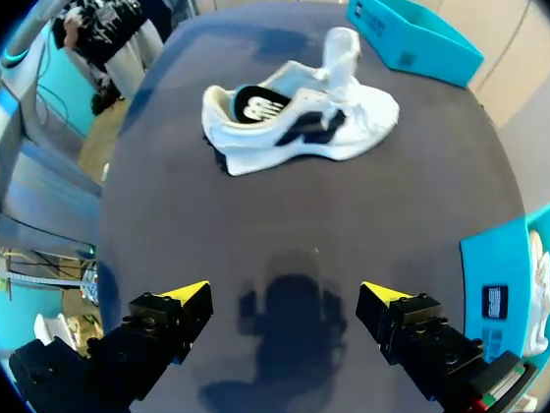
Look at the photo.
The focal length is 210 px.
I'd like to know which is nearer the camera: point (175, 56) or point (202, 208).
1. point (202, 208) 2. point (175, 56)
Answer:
1. point (202, 208)
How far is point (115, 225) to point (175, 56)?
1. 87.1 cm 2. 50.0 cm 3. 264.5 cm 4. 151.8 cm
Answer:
2. 50.0 cm
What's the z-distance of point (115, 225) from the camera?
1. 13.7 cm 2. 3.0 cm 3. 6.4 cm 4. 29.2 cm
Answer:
4. 29.2 cm
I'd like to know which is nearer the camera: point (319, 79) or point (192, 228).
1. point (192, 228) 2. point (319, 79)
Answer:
2. point (319, 79)
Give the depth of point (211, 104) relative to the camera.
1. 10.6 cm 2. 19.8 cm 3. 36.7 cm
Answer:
2. 19.8 cm
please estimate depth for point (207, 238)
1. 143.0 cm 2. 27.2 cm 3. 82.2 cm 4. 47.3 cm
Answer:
2. 27.2 cm
